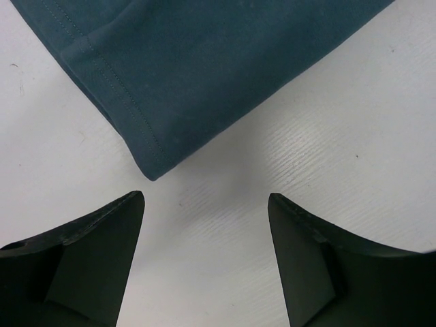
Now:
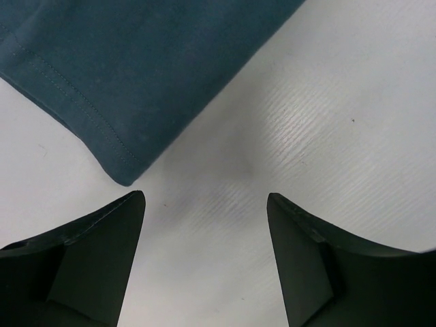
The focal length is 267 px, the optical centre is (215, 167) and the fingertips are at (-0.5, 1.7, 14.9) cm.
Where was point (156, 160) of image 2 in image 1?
[182, 161]
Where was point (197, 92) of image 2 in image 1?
[230, 110]
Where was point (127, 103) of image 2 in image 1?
[168, 109]
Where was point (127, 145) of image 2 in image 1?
[161, 144]
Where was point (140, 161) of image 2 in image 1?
[170, 160]
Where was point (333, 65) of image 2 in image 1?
[347, 106]
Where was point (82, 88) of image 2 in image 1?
[132, 89]
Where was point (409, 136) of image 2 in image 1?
[403, 178]
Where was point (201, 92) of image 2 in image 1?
[233, 110]
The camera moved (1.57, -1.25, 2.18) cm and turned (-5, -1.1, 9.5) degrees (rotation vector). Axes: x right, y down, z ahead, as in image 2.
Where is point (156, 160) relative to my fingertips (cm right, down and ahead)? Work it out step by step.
Same point in image 1: (182, 161)
Lens distortion: small
Corrected for the turn = (182, 161) rotated by (5, 1.1, -9.5) degrees = (185, 143)
Parallax in x = 185 - 156 = 29 px
Pixels from centre = 185 - 215 = -30 px
Depth = (focal length * move right - pixels from centre * move ahead) / parallax = (267 * 1.57 - (-30) * 2.18) / 29 = (419.19 - (-65.4)) / 29 = 484.59 / 29 = 16.7 cm
Right of the camera = (x - centre x) * depth / focal length = (156 - 215) * 16.7 / 267 = -3.7 cm
Down from the camera = (y - centre y) * depth / focal length = (160 - 167) * 16.7 / 267 = -0.4 cm
Offset = (right, down, depth) - fingertips = (-3.7, -0.4, 16.7) - (-0.5, 1.7, 14.9) = (-3.2, -2.1, 1.8) cm
Would the fingertips close on that exact spot? no
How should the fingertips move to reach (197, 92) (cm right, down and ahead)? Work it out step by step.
Same point in image 1: (230, 110)
Lens distortion: small
Corrected for the turn = (230, 110) rotated by (5, 1.1, -9.5) degrees = (224, 83)
Parallax in x = 224 - 197 = 27 px
Pixels from centre = 224 - 215 = 9 px
Depth = (focal length * move right - pixels from centre * move ahead) / parallax = (267 * 1.57 - 9 * 2.18) / 27 = (419.19 - 19.62) / 27 = 399.57 / 27 = 14.8 cm
Right of the camera = (x - centre x) * depth / focal length = (197 - 215) * 14.8 / 267 = -1.0 cm
Down from the camera = (y - centre y) * depth / focal length = (92 - 167) * 14.8 / 267 = -4.2 cm
Offset = (right, down, depth) - fingertips = (-1.0, -4.2, 14.8) - (-0.5, 1.7, 14.9) = (-0.5, -5.9, -0.1) cm
Would the fingertips close on that exact spot? no
